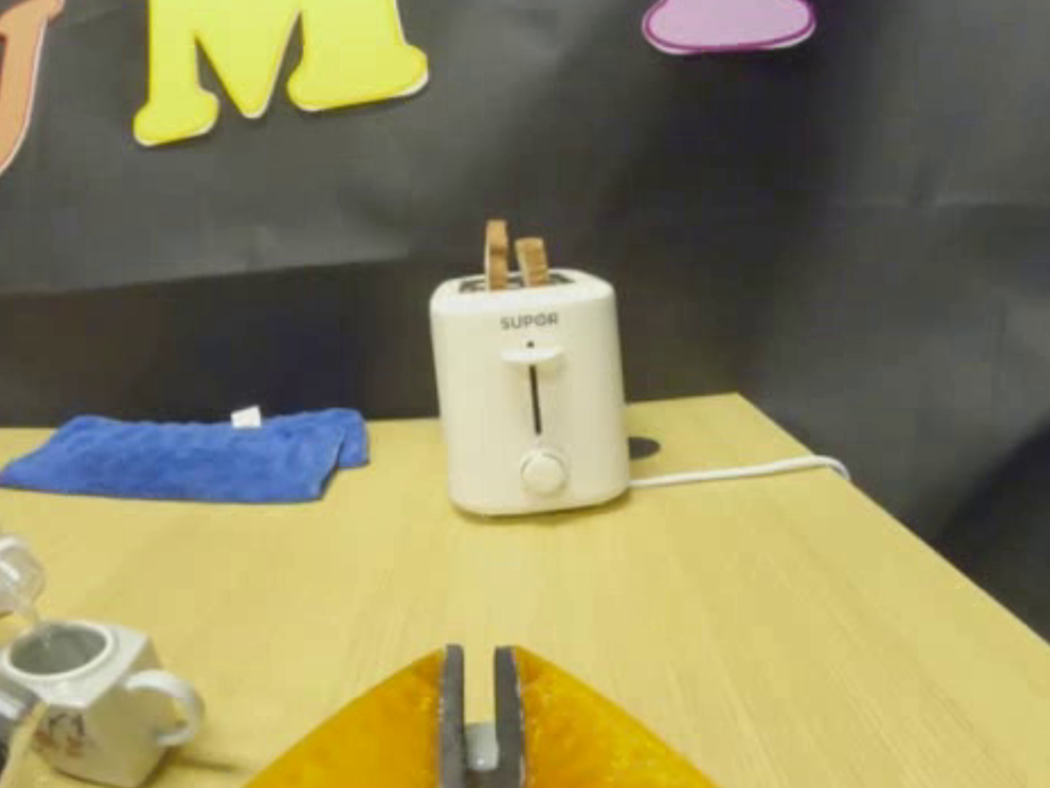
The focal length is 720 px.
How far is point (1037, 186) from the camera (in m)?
0.517
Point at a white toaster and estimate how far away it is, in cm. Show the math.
Pixel: (530, 354)
Edge pixels: (439, 399), (622, 384)
Apparent span = sqrt((622 - 439)^2 + (399 - 384)^2) = 184 px
True span ≈ 12.3 cm
Distance from the camera = focal length * true span / apparent span = 720 * 12.3 / 184 = 48.1 cm
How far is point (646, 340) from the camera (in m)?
0.716
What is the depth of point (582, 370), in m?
0.465
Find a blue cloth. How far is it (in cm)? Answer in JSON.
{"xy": [107, 456], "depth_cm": 61.2}
